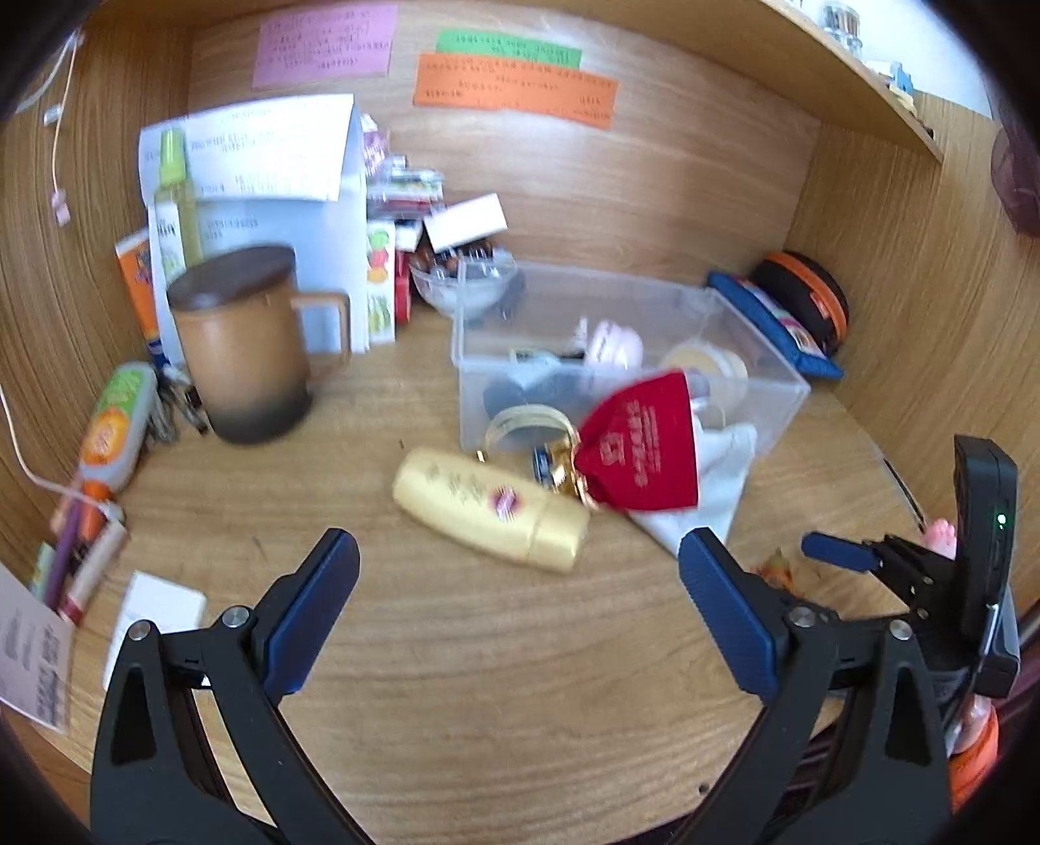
Please estimate the real-world length of the gold plastic lotion bottle @ (496, 511), taking its longest visible dimension. In meters, please. Answer in a sentence.
=> Along its longest axis, the gold plastic lotion bottle @ (496, 511) measures 0.103 meters.
What's the as-the-crow-flies distance from the dark lid @ (240, 274) to the gold plastic lotion bottle @ (496, 511)? In meters, please. Answer in a sentence.
=> Going straight from the dark lid @ (240, 274) to the gold plastic lotion bottle @ (496, 511) covers 0.197 meters.
